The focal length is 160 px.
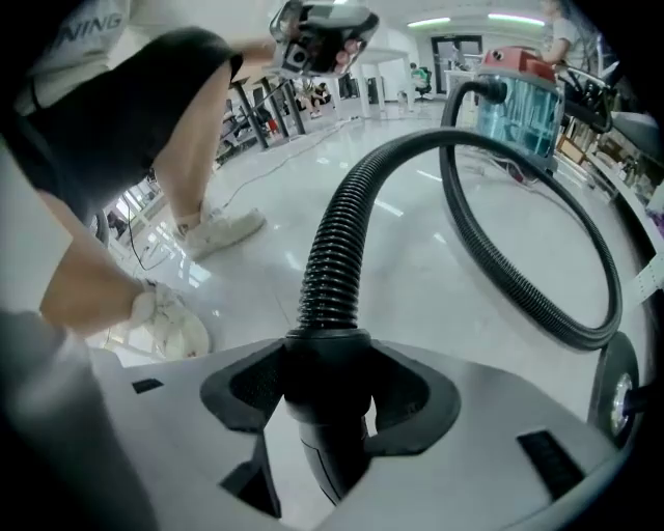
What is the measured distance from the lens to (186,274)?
405 mm

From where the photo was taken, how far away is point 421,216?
0.296 metres

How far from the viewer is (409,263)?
0.244 m

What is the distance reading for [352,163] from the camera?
53.3cm

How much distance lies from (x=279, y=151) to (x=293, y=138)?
48.7cm

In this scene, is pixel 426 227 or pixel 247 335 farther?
pixel 426 227

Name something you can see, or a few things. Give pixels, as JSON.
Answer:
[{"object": "black ribbed vacuum hose", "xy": [332, 249]}]

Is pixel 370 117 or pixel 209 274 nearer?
pixel 209 274

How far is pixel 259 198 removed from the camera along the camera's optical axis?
0.556 meters

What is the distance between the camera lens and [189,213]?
0.335 m

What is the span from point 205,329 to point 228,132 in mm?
3032

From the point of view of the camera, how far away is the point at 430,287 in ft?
0.692

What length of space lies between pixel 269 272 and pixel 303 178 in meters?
0.410

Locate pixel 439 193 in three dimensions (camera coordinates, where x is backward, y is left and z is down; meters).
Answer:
(-0.324, -0.277, -0.170)

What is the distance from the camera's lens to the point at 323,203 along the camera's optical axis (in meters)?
0.408

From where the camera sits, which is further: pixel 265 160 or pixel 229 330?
pixel 265 160

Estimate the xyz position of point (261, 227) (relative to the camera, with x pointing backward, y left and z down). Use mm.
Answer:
(-422, 187, -97)

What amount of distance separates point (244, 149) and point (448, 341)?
127.45 inches
